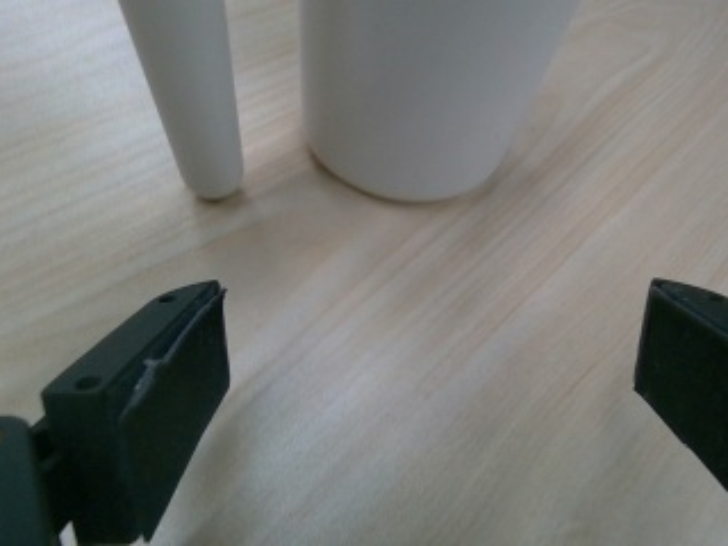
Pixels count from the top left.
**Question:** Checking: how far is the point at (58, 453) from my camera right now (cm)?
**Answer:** Approx. 6.2 centimetres

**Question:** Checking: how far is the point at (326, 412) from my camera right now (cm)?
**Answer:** Approx. 11.8 centimetres

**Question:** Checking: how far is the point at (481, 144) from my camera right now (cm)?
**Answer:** Approx. 13.6 centimetres

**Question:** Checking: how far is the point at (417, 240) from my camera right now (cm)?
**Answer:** Approx. 14.8 centimetres

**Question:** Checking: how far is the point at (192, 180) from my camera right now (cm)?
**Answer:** Approx. 13.9 centimetres

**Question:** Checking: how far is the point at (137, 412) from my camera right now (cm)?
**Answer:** Approx. 6.5 centimetres

